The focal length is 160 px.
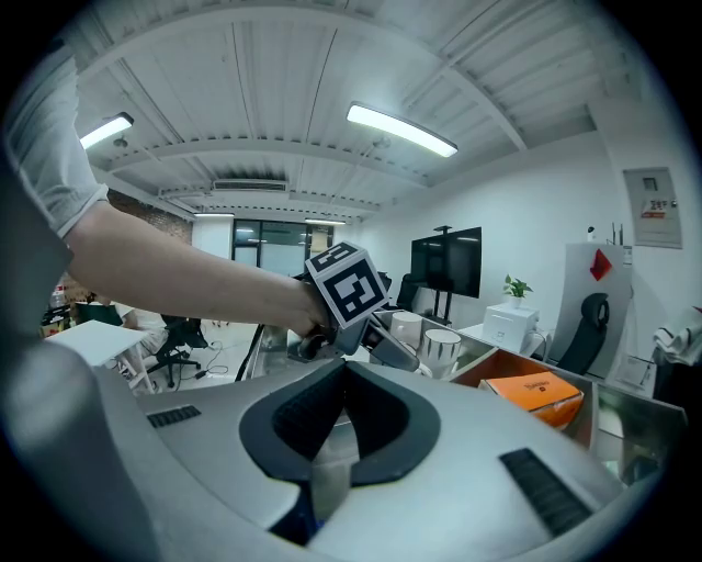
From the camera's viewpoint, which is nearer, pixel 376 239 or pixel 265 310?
pixel 265 310

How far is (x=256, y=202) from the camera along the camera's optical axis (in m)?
3.669

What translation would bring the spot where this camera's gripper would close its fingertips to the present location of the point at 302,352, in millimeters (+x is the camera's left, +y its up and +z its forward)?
(45, -40, 86)

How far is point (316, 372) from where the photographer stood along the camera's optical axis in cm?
8.8

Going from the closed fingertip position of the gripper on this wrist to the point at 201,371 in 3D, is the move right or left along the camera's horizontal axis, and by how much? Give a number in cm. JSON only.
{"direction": "left", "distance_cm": 157.3}

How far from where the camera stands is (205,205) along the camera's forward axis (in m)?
3.520

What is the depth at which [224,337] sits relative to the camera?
2279mm

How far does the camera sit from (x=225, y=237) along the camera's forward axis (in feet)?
12.744

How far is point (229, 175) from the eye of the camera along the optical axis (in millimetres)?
2547

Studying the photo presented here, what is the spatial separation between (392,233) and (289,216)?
2624 millimetres

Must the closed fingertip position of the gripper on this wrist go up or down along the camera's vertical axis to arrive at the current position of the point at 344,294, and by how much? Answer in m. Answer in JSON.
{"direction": "up", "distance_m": 0.037}

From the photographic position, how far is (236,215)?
3.748 meters

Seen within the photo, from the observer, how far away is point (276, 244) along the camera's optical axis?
156.93 inches

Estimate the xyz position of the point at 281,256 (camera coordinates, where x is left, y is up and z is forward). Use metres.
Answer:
(1.598, 0.560, 4.037)

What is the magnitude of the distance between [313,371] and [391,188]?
3688 millimetres

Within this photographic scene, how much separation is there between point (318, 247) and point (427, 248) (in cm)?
275.9

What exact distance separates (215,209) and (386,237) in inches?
183.36

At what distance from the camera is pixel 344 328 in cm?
16.8

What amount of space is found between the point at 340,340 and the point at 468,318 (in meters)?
2.374

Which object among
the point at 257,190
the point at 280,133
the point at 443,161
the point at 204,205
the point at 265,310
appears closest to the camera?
the point at 265,310

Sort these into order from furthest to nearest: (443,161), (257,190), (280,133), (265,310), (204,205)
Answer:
(204,205) → (257,190) → (443,161) → (280,133) → (265,310)

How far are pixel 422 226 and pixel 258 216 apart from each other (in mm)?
3867

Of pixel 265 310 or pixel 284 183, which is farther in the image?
pixel 284 183

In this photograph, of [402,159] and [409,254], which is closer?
[402,159]

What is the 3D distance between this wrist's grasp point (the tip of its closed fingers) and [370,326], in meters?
0.088

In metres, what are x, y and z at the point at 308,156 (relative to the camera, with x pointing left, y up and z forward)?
(0.481, 1.651, 1.924)

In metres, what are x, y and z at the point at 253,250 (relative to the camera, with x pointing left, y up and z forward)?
(2.332, 0.711, 3.946)
